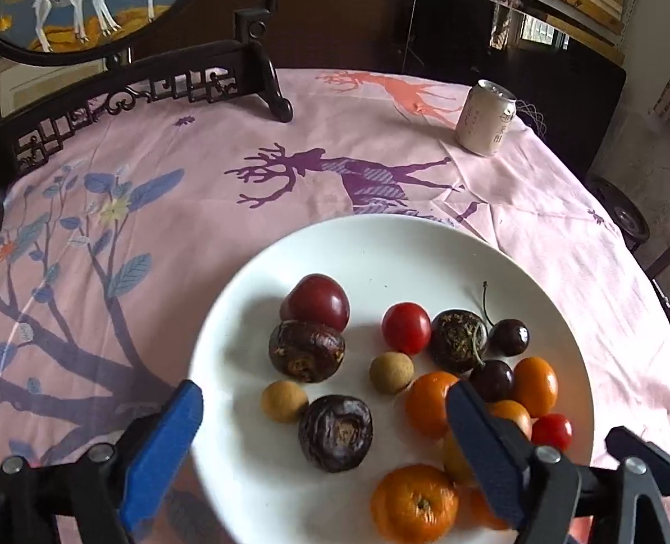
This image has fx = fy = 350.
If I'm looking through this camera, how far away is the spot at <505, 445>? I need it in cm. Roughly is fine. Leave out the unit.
7

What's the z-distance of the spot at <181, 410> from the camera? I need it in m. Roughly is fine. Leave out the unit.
0.09

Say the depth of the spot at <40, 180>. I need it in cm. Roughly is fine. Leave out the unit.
28

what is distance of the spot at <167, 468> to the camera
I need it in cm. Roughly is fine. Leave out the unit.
7

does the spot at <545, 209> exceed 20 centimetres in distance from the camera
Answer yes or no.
yes

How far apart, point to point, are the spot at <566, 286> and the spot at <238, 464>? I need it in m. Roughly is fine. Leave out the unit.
0.31

